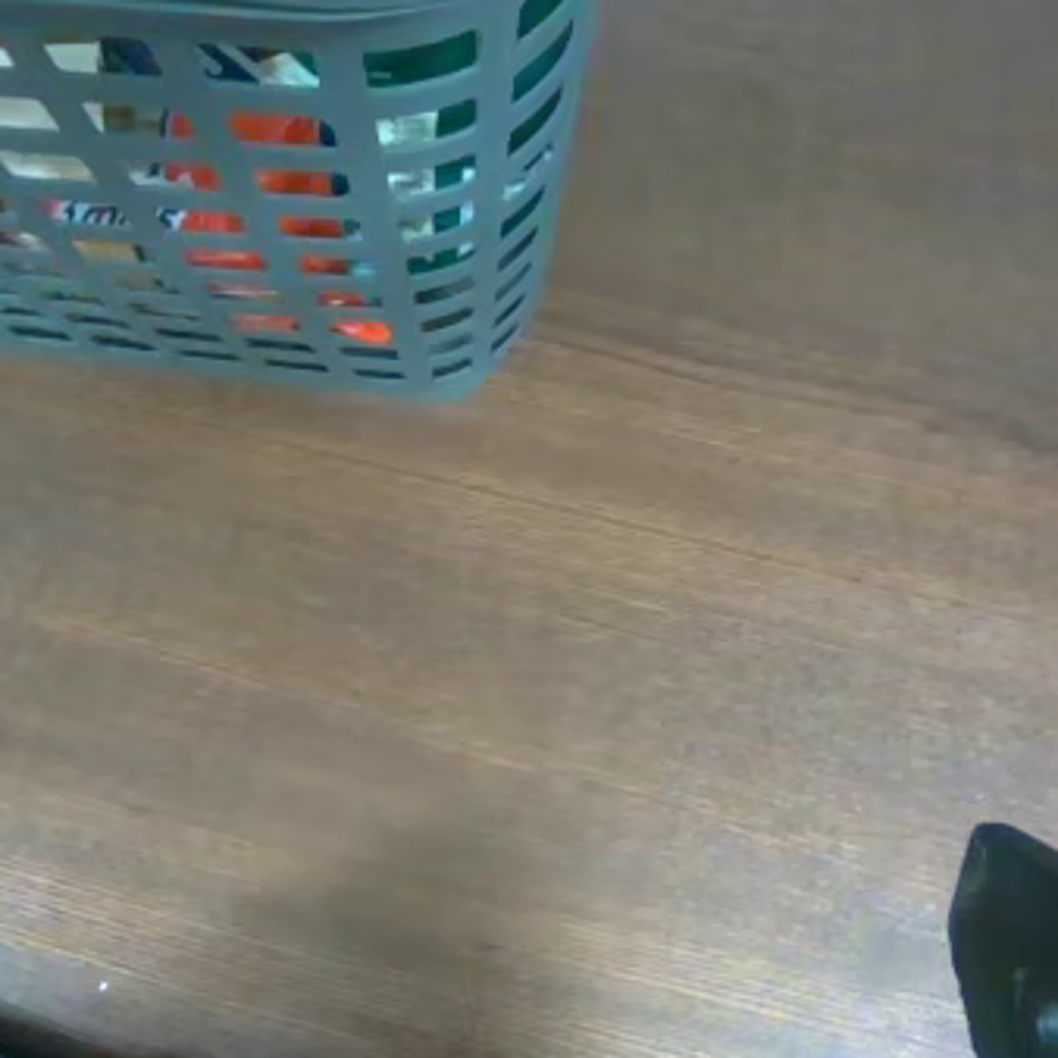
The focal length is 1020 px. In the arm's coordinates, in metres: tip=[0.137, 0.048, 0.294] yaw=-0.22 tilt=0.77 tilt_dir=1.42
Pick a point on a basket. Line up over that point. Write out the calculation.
Basket: pixel (192, 154)
Where the gripper would land: (510, 865)
Gap right in the picture ~ -0.075 m
Gap up in the picture ~ 0.170 m
Picture right, in the arm's axes = (cos(yaw), sin(yaw)) = (cos(-0.22), sin(-0.22)) = (0.976, -0.218)
Picture up, in the arm's axes = (-sin(yaw), cos(yaw)) = (0.218, 0.976)
Move = gap right * picture right + gap up * picture up = -0.075 * (0.976, -0.218) + 0.170 * (0.218, 0.976) = (-0.036, 0.182) m
New position = tip + move = (0.137, 0.048) + (-0.036, 0.182) = (0.101, 0.230) m
Distance to move = sqrt((-0.036)**2 + 0.182**2) = 0.186 m
Lined up already (within 0.02 m)? 0.186 >= 0.02, so no
